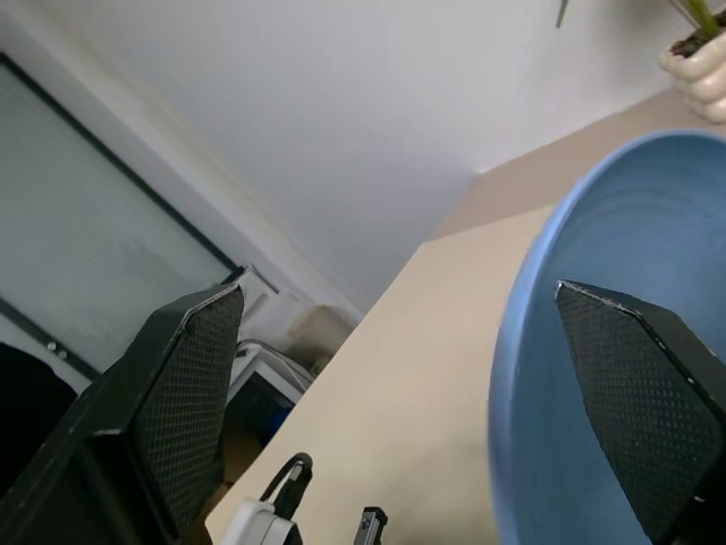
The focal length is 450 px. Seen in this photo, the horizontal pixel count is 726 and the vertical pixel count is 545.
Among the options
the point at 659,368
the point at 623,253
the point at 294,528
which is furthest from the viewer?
the point at 294,528

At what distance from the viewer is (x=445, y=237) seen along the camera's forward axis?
0.85 metres

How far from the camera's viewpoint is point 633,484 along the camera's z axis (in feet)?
0.24

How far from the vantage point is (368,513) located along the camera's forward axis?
0.28 m

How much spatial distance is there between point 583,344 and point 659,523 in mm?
34

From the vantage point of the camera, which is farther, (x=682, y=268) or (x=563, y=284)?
(x=682, y=268)

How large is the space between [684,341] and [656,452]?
0.059 ft

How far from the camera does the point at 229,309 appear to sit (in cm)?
9.4

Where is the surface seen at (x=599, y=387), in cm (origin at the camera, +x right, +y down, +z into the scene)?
(4.7, 2.2, 8.5)

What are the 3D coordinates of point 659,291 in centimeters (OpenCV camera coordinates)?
(10.3, 0.6, 14.9)

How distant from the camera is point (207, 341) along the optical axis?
0.260ft

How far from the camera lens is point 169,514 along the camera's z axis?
6.4 centimetres

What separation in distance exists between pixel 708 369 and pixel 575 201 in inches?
2.42

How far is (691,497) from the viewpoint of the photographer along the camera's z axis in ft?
0.20

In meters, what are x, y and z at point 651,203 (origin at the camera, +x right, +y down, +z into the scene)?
(0.098, -0.023, 0.146)

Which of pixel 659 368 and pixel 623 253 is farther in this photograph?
pixel 623 253

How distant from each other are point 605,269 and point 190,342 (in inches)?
4.93

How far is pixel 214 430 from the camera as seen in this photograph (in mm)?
82

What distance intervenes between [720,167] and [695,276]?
0.122 ft

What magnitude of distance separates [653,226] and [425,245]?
743 millimetres

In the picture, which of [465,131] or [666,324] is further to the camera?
[465,131]

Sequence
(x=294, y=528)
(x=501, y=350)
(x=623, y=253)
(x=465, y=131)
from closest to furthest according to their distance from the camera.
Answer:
1. (x=501, y=350)
2. (x=623, y=253)
3. (x=294, y=528)
4. (x=465, y=131)

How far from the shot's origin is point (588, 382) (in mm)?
89
